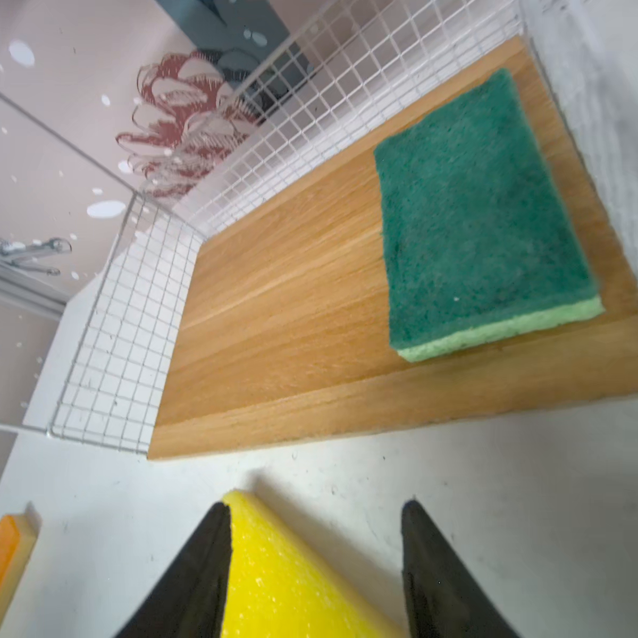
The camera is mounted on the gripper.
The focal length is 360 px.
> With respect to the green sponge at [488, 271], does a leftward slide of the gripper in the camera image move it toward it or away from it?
away from it
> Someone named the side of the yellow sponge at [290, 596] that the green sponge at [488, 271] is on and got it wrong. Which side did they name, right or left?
left
